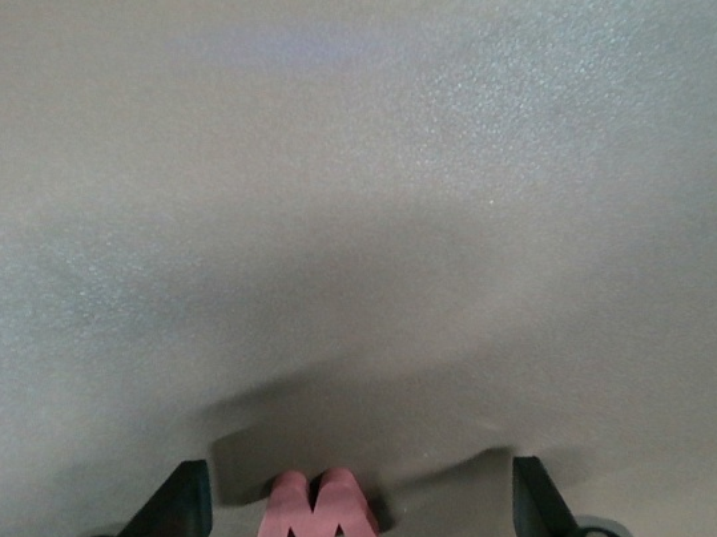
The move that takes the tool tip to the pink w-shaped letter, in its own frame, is 1.2 cm left, 0.5 cm down and 1.9 cm back.
